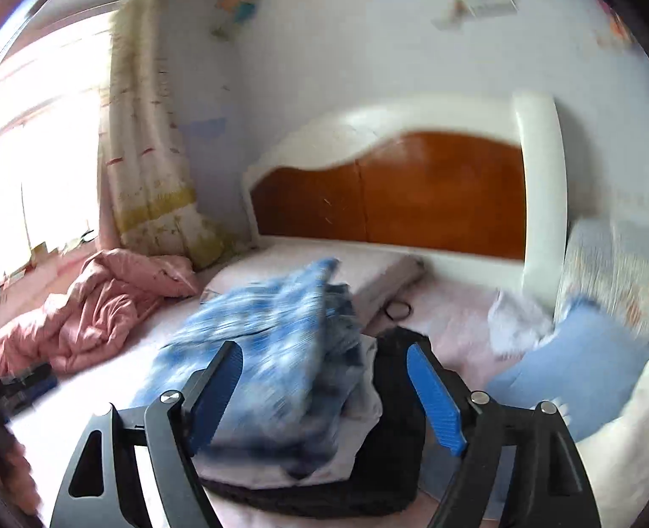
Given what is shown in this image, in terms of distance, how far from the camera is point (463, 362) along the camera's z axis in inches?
13.74

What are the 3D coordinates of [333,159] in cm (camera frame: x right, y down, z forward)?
(3.1, -36.8, 86.3)

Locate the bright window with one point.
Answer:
[38,159]

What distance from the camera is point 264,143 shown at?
1.17 metres

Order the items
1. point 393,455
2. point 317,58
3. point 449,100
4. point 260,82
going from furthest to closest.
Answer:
point 260,82 > point 317,58 > point 449,100 > point 393,455

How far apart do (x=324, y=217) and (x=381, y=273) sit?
443 millimetres

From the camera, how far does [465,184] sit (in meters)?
0.55

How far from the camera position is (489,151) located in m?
0.47

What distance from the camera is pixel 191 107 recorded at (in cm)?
114.8

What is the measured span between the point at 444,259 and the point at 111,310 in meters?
1.04

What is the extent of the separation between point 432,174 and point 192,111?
52.50 inches

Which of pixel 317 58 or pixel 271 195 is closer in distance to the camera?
pixel 317 58

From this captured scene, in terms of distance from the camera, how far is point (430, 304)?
56.2cm

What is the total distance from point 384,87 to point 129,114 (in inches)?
44.94

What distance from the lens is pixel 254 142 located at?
1.24 m

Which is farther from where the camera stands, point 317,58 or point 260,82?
point 260,82

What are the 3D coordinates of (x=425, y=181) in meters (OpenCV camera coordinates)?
(0.267, -0.220, 0.628)

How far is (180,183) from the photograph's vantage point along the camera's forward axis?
1011 millimetres
